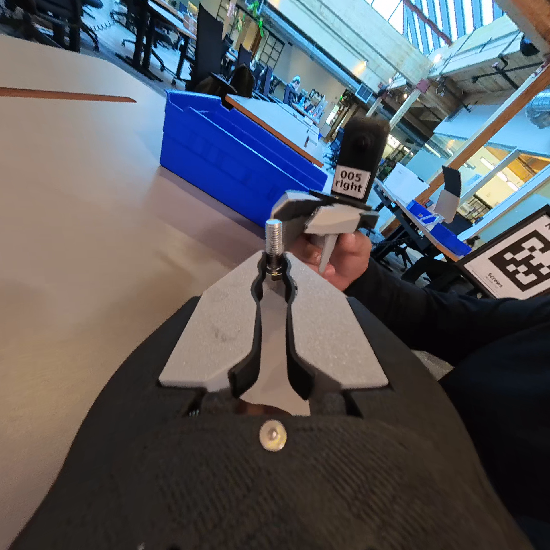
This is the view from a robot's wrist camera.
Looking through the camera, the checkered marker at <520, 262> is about 0.788 m away.
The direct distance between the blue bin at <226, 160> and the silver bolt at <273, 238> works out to 0.268 m.
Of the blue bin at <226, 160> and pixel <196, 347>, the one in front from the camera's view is pixel <196, 347>.
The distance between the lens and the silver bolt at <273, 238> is 0.134 m.
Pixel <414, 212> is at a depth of 2.573 m.
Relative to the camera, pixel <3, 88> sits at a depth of 0.296 m.
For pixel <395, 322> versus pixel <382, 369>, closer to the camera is pixel <382, 369>.
